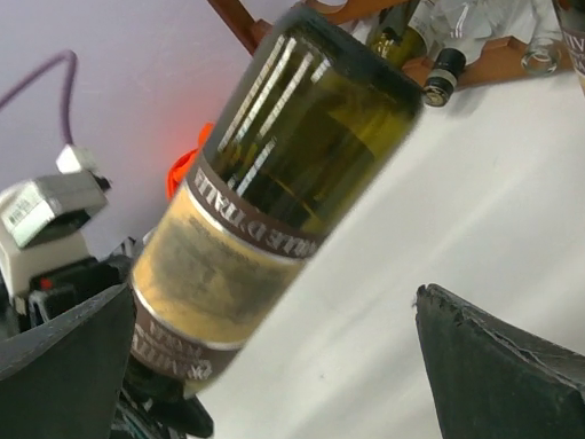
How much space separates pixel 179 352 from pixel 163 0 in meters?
0.663

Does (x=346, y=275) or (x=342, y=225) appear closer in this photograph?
(x=346, y=275)

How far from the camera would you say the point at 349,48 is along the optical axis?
0.613 feet

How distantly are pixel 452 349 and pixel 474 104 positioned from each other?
0.450 metres

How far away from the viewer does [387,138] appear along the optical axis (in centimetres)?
19.6

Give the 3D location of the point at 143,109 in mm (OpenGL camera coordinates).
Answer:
(-240, 176, -795)

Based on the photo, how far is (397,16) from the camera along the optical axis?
589 millimetres

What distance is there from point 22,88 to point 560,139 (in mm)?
701

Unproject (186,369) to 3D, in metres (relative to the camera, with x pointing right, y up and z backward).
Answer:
(-0.051, -0.072, -0.232)

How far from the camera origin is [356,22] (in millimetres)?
692

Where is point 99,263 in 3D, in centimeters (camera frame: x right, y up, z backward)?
(-11.8, -2.7, -29.8)

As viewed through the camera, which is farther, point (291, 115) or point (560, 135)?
point (560, 135)

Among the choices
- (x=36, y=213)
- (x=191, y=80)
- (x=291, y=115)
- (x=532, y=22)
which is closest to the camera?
(x=291, y=115)

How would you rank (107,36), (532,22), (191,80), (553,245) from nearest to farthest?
(553,245) → (532,22) → (107,36) → (191,80)

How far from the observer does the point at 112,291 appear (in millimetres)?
134

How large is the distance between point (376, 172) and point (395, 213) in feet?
0.922

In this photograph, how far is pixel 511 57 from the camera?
48.0 centimetres

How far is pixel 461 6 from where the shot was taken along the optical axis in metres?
0.521

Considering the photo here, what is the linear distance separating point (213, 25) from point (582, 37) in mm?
657

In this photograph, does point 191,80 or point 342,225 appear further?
point 191,80

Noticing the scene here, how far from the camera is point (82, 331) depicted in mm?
107

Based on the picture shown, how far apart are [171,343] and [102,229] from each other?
0.687 m

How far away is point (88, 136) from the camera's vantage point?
0.781 metres
